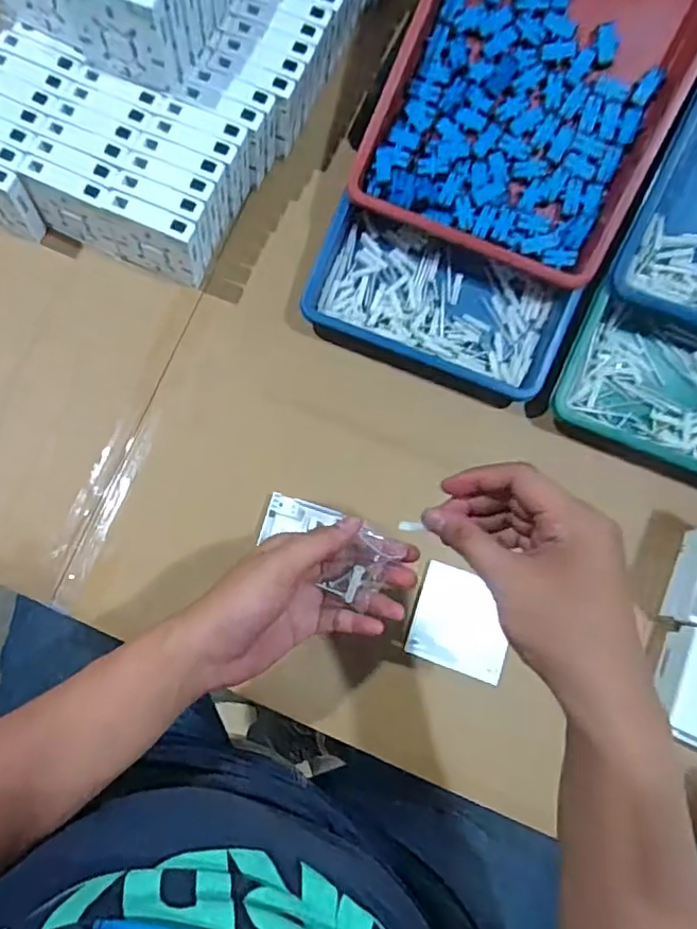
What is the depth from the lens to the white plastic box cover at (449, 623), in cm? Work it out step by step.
Edge pixels: (412, 612), (508, 644)
True size parallel to the image plane: about 9.0 cm
Size in pixels = sqrt((508 - 412)^2 + (644 - 612)^2) = 101 px
Focal length: about 590 px
Distance from the camera = focal length * true size / size in pixels = 590 * 9.0 / 101 = 52.6 cm
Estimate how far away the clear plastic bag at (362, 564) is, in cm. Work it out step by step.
Edge pixels: (382, 535), (336, 600)
True size parallel to the image plane: about 5.5 cm
Size in pixels = sqrt((382 - 336)^2 + (600 - 535)^2) = 80 px
Distance from the camera = focal length * true size / size in pixels = 590 * 5.5 / 80 = 40.6 cm
